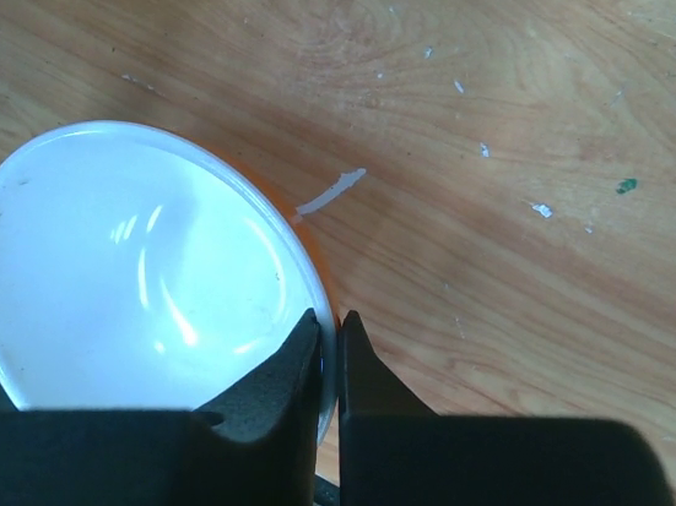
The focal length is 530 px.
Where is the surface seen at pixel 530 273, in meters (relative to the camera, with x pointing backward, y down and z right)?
(-0.171, 0.007, 0.063)

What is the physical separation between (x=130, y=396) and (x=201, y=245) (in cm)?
5.7

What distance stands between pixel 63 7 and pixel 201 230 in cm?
9.4

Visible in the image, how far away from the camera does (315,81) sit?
17.1 centimetres

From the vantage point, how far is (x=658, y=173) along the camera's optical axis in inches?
6.03

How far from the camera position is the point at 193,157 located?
12.8 centimetres

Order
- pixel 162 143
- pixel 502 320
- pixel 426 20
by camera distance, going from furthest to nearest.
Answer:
pixel 502 320
pixel 426 20
pixel 162 143

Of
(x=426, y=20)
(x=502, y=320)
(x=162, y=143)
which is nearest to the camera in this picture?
(x=162, y=143)

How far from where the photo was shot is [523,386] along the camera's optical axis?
7.22 inches

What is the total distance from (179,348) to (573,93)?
0.155 meters

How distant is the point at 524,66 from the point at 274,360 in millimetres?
113

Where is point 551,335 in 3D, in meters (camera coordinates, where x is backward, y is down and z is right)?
(-0.176, 0.028, 0.072)

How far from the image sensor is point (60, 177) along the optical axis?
0.497 ft

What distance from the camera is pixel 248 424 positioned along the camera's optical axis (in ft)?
0.240

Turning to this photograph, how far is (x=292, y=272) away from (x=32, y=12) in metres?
0.133

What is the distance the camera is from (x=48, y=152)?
0.463ft

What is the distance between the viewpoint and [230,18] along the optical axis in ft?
0.567

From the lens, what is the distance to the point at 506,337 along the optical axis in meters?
0.180

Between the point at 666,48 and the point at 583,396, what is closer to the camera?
the point at 666,48

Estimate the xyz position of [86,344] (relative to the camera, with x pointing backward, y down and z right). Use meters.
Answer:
(-0.181, 0.031, -0.085)

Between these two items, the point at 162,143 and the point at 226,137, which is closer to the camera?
the point at 162,143

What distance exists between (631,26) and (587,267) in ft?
0.236

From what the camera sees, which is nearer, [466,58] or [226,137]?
[466,58]
